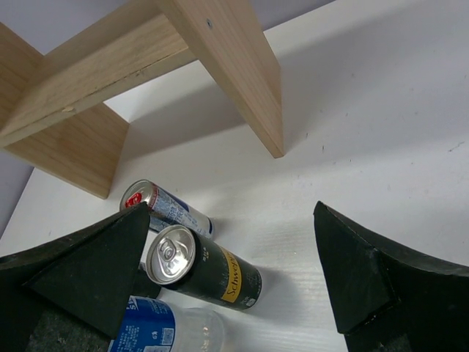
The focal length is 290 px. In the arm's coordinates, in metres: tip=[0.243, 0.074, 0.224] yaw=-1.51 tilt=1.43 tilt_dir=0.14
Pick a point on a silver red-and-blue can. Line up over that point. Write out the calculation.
Silver red-and-blue can: at (165, 209)
Spot straight below the gripper: (335, 282)
Error right in the image ≈ -0.159 m
Error up in the image ≈ 0.078 m
Image right, in the arm's axes = (cos(yaw), sin(yaw)) = (cos(-1.51), sin(-1.51)) = (0.061, -0.998)
Image up, in the arm's axes = (-sin(yaw), cos(yaw)) = (0.998, 0.061)
Move = error right × image right + error up × image up = -0.159 × (0.061, -0.998) + 0.078 × (0.998, 0.061) = (0.068, 0.163) m
Target = tip + move = (0.243, 0.074) + (0.068, 0.163) = (0.311, 0.237) m
Length of the move = √(0.068² + 0.163²) = 0.177 m
Lined up to begin with (within 0.02 m)? 0.177 ≥ 0.02, so no
